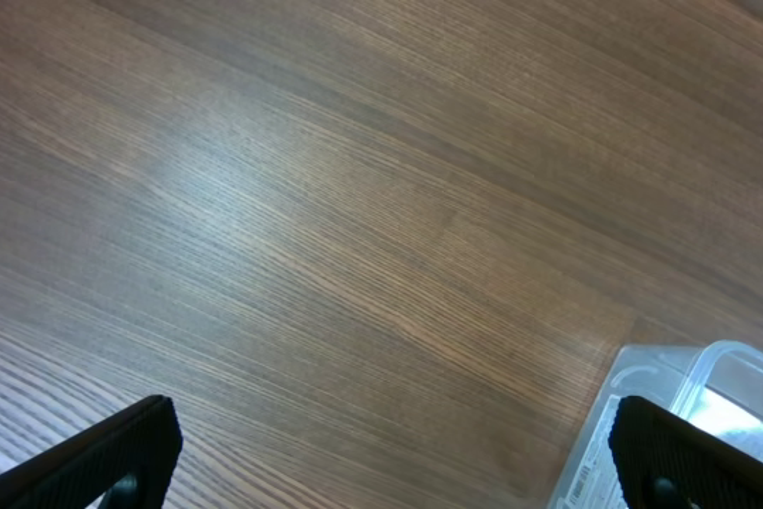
Prompt: Operator check: the container at column 724, row 386 left or right of TCP?
Response: Right

Prompt: how far ahead along the gripper direction is the container at column 724, row 386
No need to be exact.
Response: 0.20 m

